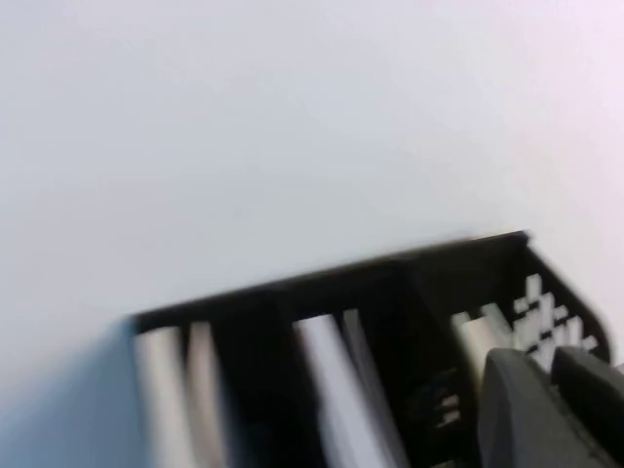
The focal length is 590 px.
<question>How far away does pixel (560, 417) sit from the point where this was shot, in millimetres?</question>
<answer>84 millimetres</answer>
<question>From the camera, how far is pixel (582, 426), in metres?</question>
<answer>0.083 metres</answer>
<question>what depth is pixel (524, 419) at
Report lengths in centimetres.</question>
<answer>8.3 centimetres</answer>
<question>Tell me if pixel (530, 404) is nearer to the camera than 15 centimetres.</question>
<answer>yes</answer>
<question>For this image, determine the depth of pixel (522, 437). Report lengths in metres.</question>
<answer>0.079 metres</answer>
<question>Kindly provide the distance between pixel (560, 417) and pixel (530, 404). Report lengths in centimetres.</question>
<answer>0.5 centimetres</answer>
